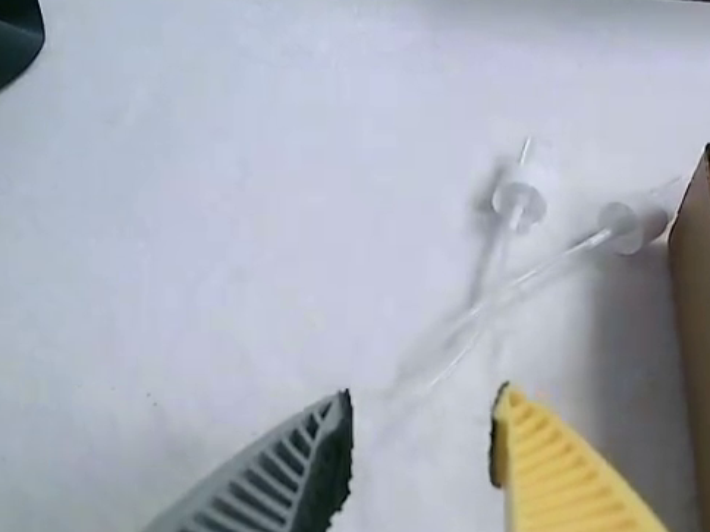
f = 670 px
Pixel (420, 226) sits 27 cm from the camera.
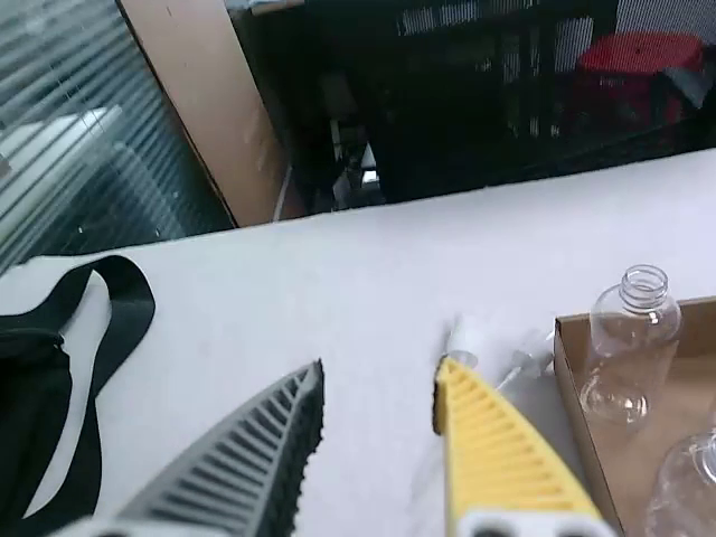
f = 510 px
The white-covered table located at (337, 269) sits 40 cm from the camera.
